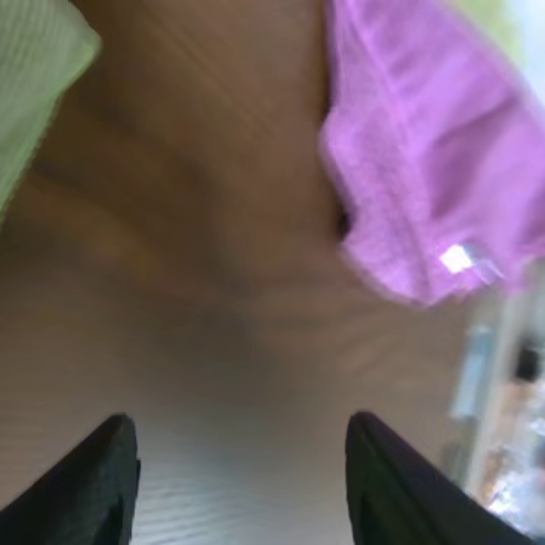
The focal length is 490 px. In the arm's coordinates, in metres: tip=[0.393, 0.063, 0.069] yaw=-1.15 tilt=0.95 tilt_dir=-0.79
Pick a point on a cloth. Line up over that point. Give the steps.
Cloth: at (453, 167)
Going straight down, the gripper lands at: (20, 366)
Error right in the picture ≈ 0.248 m
Error up in the picture ≈ 0.069 m
Picture right, in the arm's axes = (cos(yaw), sin(yaw)) = (cos(-1.15), sin(-1.15)) = (0.408, -0.913)
Picture up, in the arm's axes = (-sin(yaw), cos(yaw)) = (0.913, 0.408)
Move = error right × picture right + error up × picture up = 0.248 × (0.408, -0.913) + 0.069 × (0.913, 0.408) = (0.164, -0.198) m
Target = tip + move = (0.393, 0.063) + (0.164, -0.198) = (0.557, -0.135) m
Length of the move = √(0.164² + (-0.198)²) = 0.257 m
Lined up before the move (within 0.02 m)? 0.257 ≥ 0.02, so no
